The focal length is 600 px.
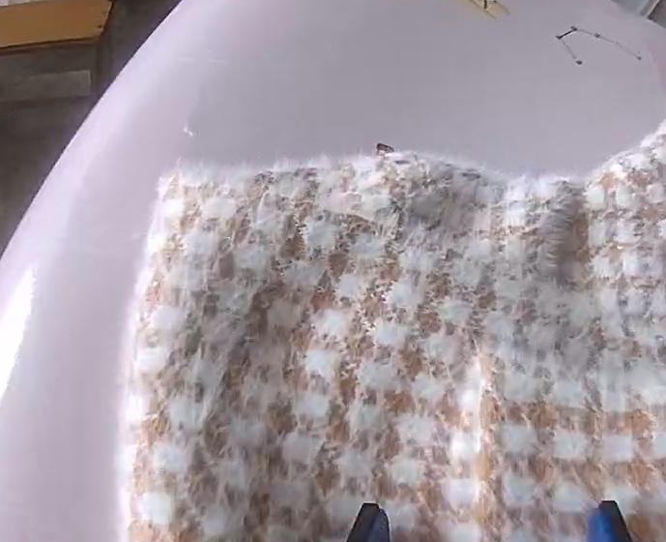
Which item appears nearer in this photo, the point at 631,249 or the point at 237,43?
the point at 631,249

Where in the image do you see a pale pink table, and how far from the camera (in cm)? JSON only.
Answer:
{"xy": [333, 48], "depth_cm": 25.2}

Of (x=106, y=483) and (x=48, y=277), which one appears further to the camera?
(x=48, y=277)

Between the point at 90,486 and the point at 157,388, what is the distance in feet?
0.12

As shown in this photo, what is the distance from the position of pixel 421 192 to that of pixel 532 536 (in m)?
0.10

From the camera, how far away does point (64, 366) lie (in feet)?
0.49

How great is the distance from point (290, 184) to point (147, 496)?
8.6 cm

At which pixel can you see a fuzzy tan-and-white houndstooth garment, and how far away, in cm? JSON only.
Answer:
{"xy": [448, 376], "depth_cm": 13.8}

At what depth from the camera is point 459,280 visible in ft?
0.49

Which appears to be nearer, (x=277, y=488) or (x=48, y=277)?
(x=277, y=488)

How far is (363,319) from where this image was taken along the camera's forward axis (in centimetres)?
14.3

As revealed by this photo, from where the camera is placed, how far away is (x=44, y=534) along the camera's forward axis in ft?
0.40

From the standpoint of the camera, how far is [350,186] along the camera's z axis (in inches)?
6.84

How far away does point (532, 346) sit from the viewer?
0.14 metres

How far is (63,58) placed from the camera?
78.8 cm

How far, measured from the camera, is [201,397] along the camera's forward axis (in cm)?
12.4

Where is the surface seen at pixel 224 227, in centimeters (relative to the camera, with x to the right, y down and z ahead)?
(-2.7, -1.1, 14.5)

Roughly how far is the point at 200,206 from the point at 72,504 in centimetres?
7.9

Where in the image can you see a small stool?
(14, 48)

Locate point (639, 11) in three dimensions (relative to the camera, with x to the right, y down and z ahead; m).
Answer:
(0.707, -0.689, 1.252)
